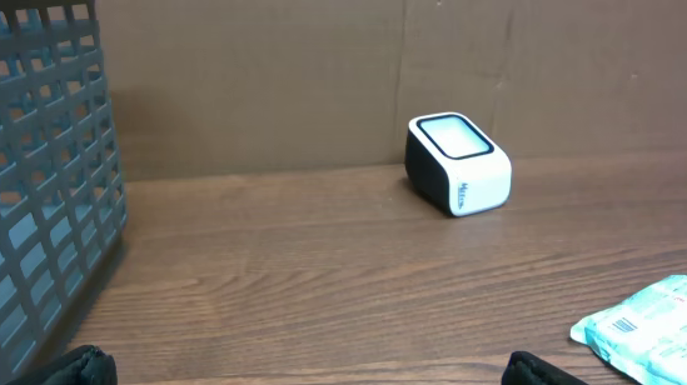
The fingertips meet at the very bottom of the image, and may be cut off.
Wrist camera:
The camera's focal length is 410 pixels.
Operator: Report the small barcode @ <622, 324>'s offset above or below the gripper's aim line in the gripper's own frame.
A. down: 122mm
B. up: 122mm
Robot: A.
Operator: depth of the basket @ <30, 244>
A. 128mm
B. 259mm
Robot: B.
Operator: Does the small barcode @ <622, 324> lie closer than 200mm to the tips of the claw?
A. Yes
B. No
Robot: B.
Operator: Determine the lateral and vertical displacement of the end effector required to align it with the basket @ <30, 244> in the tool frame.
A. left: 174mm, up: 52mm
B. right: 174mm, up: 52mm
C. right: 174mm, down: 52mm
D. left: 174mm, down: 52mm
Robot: D.
